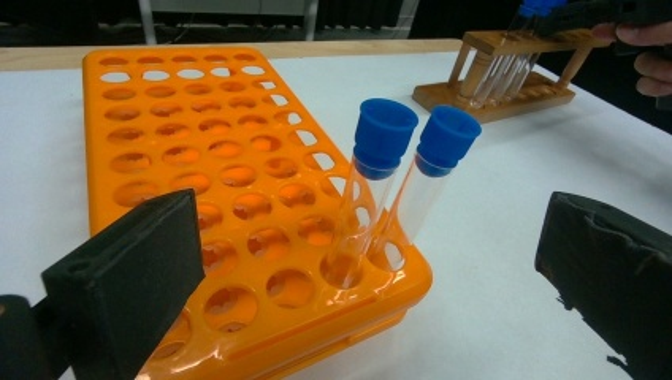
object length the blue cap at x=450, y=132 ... 2 centimetres
